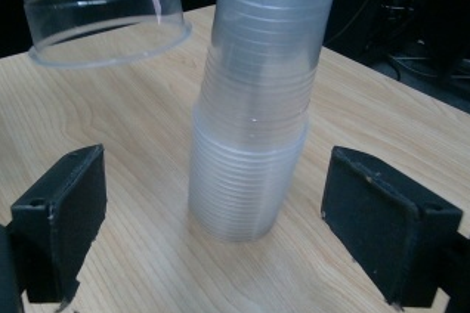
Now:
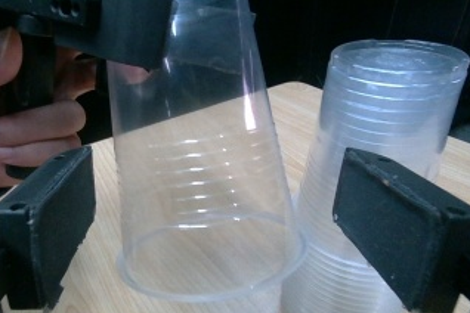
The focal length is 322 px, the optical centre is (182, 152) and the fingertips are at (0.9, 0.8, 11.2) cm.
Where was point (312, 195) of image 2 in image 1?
[209, 90]
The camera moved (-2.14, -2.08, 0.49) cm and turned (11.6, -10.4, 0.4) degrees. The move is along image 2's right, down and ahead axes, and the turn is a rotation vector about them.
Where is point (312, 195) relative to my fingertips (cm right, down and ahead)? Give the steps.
In image 1: (209, 90)
Lens distortion: small
With the camera's turn undone = (209, 90) rotated by (-11.6, 10.4, -0.4) degrees = (268, 155)
Parallax in x = 268 - 312 = -44 px
Pixels from centre = 268 - 182 = 86 px
Depth = (focal length * move right - pixels from centre * move ahead) / parallax = (322 * (-2.14) - 86 * 0.49) / (-44) = (-689.08 - 42.14) / (-44) = -731.22 / (-44) = 16.6 cm
Right of the camera = (x - centre x) * depth / focal length = (312 - 182) * 16.6 / 322 = 6.7 cm
Down from the camera = (y - centre y) * depth / focal length = (195 - 152) * 16.6 / 322 = 2.2 cm
From the fingertips = (right, down, depth) - fingertips = (6.7, 2.2, 16.6) - (0.9, 0.8, 11.2) = (5.8, 1.4, 5.4) cm
Would the fingertips close on that exact spot? no
